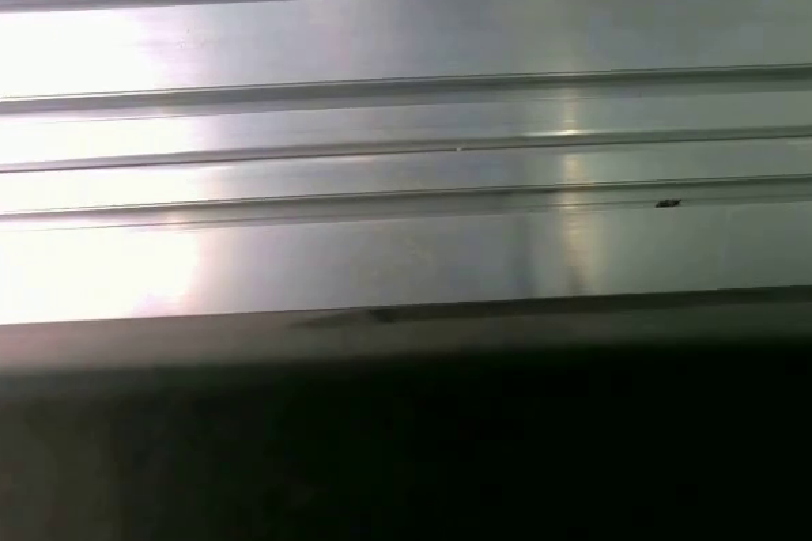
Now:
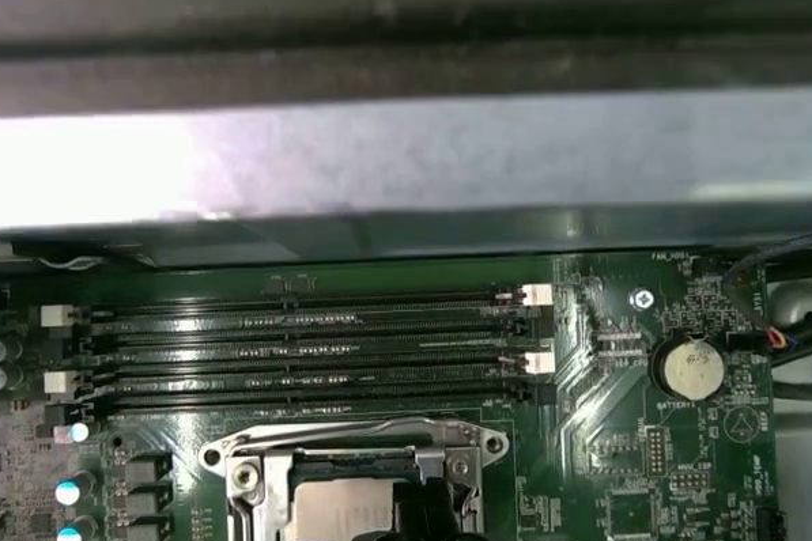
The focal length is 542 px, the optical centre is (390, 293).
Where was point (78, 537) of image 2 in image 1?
out of view
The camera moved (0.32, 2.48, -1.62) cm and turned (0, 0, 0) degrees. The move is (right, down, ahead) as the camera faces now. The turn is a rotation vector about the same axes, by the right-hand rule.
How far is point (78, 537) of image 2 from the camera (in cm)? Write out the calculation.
Same point in image 1: out of view, so can't triangulate
Depth by eye ≈ 17.0 cm
